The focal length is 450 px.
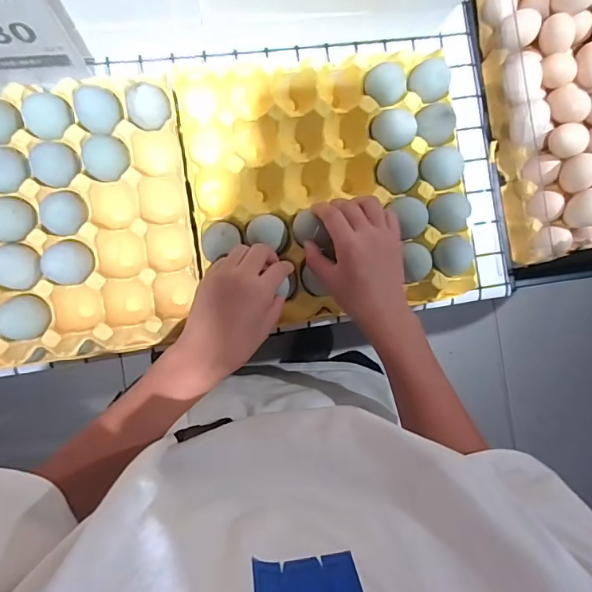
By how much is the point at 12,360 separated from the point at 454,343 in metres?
1.348

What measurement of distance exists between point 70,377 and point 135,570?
1.215m

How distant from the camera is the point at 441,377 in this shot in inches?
16.24

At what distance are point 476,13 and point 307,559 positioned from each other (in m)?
0.670

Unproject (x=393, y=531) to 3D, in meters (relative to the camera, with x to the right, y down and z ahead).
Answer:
(0.053, 0.129, 0.245)

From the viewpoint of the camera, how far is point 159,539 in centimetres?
21.8

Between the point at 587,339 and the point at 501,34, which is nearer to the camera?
the point at 501,34

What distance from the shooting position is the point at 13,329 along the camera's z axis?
1.416 ft

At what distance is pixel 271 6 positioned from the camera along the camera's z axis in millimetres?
489

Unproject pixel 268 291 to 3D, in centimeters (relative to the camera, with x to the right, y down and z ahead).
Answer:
(-2.3, -0.4, 38.4)

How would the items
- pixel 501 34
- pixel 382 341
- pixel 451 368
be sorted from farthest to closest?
pixel 451 368 → pixel 501 34 → pixel 382 341

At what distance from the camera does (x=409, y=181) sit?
487 millimetres

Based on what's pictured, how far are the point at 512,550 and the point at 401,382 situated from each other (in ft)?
0.651

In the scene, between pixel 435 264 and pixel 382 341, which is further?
pixel 435 264

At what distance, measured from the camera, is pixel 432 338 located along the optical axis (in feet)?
5.043

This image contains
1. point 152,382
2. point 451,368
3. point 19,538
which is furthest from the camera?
point 451,368

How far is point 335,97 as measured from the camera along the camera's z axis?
1.695ft

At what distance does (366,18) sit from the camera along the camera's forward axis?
0.536 metres

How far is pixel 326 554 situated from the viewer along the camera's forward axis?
23.1 centimetres

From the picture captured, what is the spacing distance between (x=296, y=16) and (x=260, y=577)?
0.539 m

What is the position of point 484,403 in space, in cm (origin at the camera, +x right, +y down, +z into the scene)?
(63.3, 36.0, 150.2)

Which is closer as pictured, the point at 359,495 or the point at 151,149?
the point at 359,495

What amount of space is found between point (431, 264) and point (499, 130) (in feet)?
0.852
